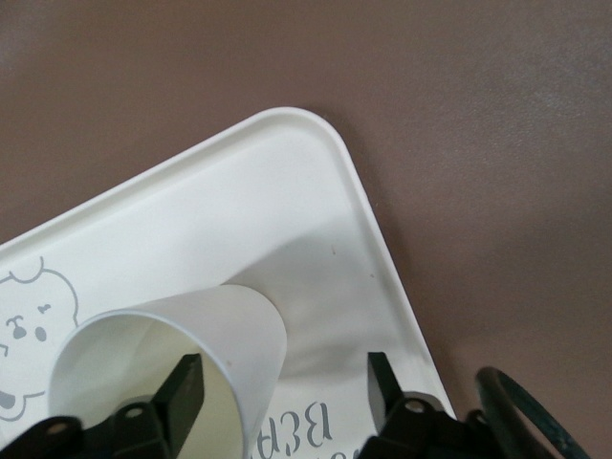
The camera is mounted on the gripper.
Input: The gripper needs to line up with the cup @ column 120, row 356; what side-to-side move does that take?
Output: Left 70 millimeters.
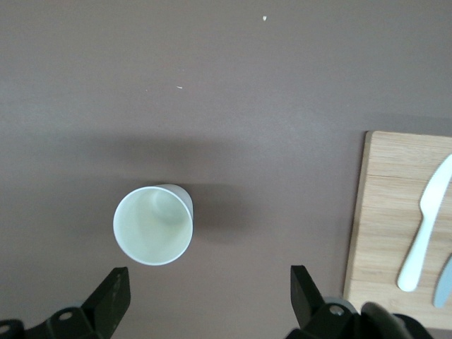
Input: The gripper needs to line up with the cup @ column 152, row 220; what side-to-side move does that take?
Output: Left 76 millimeters.
